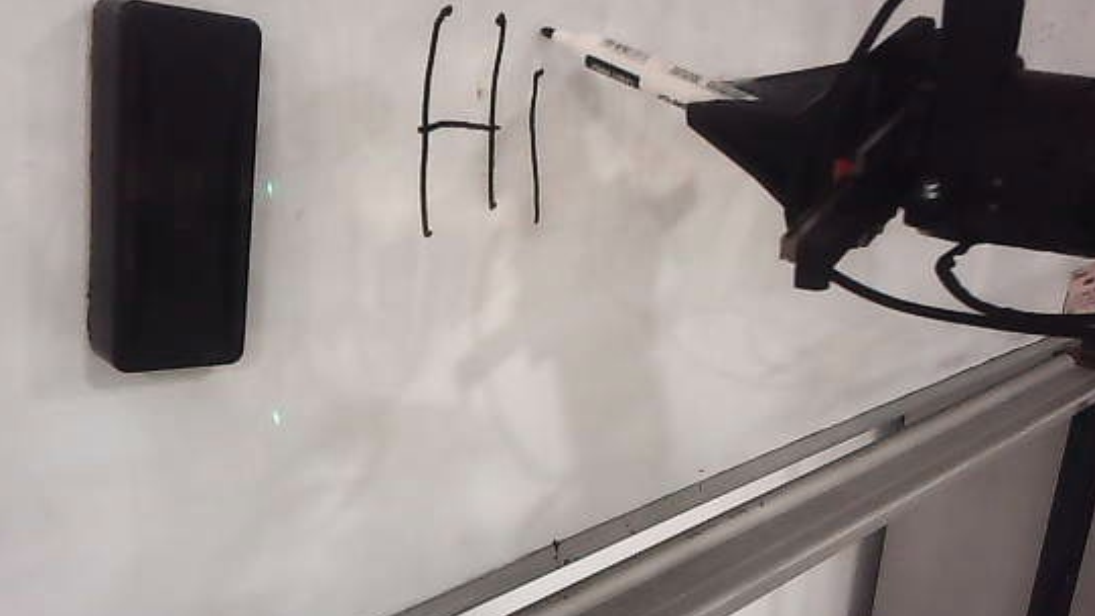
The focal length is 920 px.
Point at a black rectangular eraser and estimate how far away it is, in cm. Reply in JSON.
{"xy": [175, 71], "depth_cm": 30.7}
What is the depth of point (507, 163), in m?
0.435
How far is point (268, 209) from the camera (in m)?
0.366
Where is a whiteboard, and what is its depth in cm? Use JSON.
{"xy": [71, 544], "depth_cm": 35.9}
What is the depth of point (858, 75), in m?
0.320
